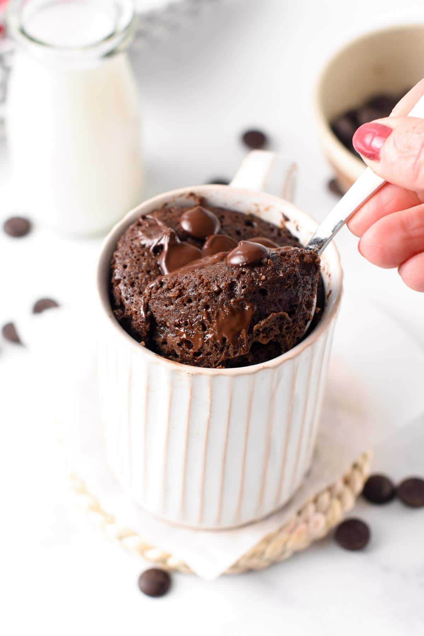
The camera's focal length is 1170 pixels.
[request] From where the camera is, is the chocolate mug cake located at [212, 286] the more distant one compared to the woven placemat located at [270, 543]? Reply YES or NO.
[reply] NO
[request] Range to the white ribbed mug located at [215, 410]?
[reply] The white ribbed mug located at [215, 410] appears at a camera distance of 391 mm.
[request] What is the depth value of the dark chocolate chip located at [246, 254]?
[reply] Along the camera's viewing axis, the dark chocolate chip located at [246, 254] is 375 mm out.
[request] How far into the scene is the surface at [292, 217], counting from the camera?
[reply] The surface at [292, 217] appears at a camera distance of 421 mm.
